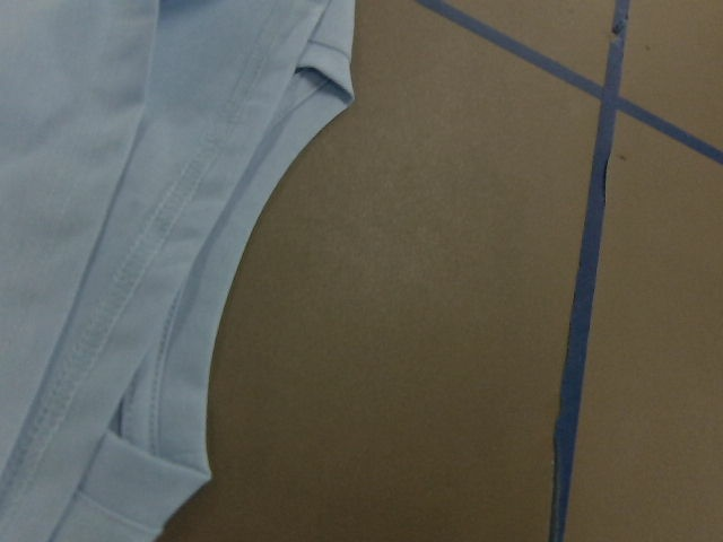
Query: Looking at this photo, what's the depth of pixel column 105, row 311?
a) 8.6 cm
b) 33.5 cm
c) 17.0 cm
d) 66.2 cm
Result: c
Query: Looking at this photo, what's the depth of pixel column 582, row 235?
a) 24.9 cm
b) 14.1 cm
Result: a
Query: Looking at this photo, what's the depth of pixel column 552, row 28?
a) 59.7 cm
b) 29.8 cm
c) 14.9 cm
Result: b
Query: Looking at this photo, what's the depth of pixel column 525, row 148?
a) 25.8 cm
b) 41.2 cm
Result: a
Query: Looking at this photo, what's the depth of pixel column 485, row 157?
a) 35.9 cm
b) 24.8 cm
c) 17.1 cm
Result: b
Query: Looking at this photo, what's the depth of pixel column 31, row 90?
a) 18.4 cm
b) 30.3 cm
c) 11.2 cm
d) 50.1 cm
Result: a
